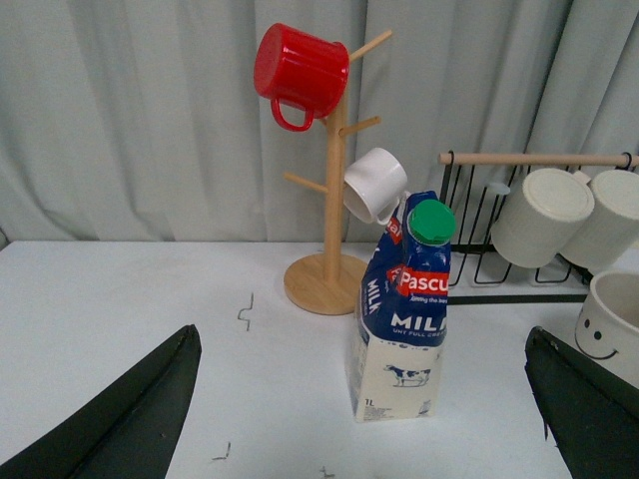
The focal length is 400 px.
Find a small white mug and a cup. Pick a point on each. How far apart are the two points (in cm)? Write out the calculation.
Small white mug: pixel (551, 204), depth ≈ 41.7 cm
Cup: pixel (301, 72), depth ≈ 35.7 cm
Gap across the image ≈ 28.4 cm
Depth gap = 41.7 - 35.7 = 6.0 cm
Distance = √(gap across the image² + depth gap²) = √(28.4² + 6.0²) = 29.0 cm
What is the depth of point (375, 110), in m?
0.491
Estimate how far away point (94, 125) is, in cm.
49.9
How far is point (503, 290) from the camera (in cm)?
53.1
